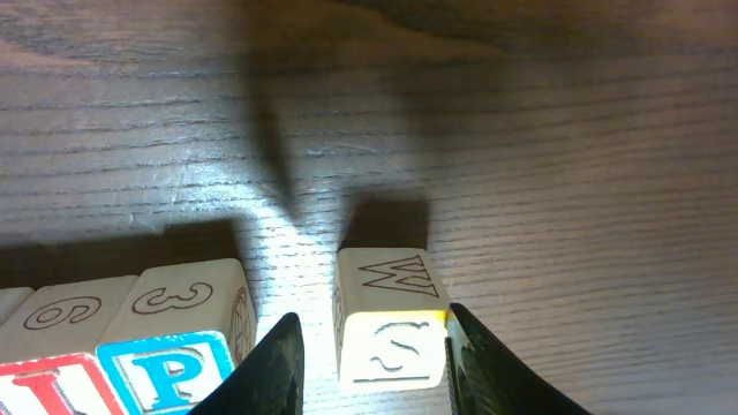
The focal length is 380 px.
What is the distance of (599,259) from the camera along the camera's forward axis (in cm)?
13.7

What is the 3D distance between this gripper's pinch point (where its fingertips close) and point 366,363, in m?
0.009

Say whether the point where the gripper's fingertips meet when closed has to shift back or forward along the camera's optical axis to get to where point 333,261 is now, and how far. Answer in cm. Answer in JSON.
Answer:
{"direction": "forward", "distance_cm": 2.7}

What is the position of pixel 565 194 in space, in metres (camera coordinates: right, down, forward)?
(0.066, -0.004, 0.123)

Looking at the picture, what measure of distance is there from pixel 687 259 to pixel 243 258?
6.53 inches

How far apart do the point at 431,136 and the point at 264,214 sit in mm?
54

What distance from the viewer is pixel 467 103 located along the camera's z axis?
0.344 ft

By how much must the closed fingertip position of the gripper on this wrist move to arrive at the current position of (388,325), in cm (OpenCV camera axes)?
(0.6, -0.4, 0.1)

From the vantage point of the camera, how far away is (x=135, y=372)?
9.1 centimetres

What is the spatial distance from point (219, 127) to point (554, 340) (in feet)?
0.491

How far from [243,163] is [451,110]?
0.196 feet

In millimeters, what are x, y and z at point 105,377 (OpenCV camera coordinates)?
(-64, 42, 91)

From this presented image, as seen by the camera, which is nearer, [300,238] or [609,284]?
[300,238]

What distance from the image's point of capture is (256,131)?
100 millimetres

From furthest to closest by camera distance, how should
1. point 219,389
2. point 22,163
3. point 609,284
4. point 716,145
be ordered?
point 609,284 > point 716,145 > point 22,163 > point 219,389

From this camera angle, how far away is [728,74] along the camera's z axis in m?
0.112

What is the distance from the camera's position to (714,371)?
17.9cm

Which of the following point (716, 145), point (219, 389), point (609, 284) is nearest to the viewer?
point (219, 389)

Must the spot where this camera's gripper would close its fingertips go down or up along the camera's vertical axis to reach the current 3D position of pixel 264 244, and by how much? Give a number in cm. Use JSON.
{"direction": "up", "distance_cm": 2.3}

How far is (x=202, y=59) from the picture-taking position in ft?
0.297

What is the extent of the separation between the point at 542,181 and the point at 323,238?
7.2 cm

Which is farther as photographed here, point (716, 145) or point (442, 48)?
point (716, 145)

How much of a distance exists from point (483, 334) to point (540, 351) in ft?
0.323

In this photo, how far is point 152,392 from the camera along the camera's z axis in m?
0.095

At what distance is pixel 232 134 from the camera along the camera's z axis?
100 millimetres

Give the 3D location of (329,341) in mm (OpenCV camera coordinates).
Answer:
(-13, 50, 136)
